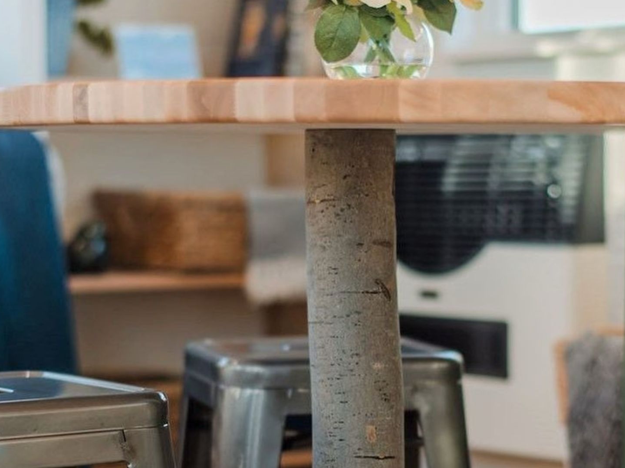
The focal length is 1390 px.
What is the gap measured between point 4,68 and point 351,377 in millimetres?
1409

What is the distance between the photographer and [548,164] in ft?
9.22

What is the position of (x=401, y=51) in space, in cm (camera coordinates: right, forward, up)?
(10, 149, 20)

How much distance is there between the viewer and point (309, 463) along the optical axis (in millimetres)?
3249

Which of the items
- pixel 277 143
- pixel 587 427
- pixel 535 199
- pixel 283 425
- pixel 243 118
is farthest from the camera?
pixel 277 143

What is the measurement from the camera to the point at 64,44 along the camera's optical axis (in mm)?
3290

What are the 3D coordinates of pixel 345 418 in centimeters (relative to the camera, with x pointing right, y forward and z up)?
(3, 141, -19)

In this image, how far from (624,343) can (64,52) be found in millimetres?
1702

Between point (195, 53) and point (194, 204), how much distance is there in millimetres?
404

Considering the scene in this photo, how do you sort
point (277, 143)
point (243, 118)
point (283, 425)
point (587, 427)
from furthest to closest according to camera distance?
1. point (277, 143)
2. point (587, 427)
3. point (283, 425)
4. point (243, 118)

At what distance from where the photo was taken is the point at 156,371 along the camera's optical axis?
353cm

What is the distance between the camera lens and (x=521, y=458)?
112 inches

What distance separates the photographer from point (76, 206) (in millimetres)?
3515

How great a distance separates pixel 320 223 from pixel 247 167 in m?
2.30

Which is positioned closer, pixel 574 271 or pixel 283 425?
pixel 283 425

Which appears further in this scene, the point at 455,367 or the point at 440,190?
the point at 440,190

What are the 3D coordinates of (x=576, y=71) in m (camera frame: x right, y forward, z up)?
(0.55, 2.90, 0.34)

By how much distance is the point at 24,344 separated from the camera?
91.5 inches

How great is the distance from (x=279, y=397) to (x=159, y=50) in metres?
1.80

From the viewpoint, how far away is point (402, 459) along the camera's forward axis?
4.75ft

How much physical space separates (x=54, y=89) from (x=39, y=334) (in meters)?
1.13

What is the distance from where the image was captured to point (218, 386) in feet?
5.68

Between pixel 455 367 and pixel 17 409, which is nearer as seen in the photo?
pixel 17 409
